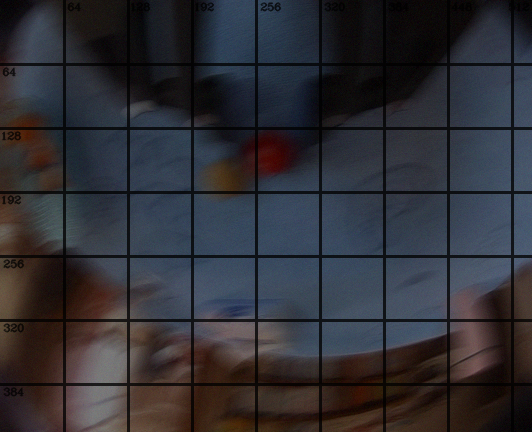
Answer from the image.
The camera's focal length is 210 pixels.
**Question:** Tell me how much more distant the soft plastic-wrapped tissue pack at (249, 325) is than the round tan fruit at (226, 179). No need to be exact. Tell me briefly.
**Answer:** Approximately 106 mm.

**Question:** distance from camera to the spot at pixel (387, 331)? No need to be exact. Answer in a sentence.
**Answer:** Its depth is about 273 mm.

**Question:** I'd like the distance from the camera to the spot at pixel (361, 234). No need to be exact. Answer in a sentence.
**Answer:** The spot at pixel (361, 234) sits about 159 mm away.

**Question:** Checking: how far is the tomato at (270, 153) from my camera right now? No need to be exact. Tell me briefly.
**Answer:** 109 mm, roughly.

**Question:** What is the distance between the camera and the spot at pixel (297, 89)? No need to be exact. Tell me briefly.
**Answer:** Close to 101 mm.

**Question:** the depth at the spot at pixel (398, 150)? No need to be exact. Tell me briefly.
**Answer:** Depth: 111 mm.

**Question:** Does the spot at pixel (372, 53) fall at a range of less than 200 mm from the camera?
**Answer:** yes

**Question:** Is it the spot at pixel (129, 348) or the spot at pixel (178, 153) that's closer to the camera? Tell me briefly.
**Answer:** the spot at pixel (178, 153)

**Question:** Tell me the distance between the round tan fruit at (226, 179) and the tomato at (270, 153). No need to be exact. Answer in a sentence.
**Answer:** My estimate is 34 mm.

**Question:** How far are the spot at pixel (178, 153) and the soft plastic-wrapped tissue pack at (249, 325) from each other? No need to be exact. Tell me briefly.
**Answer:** Approximately 214 mm.

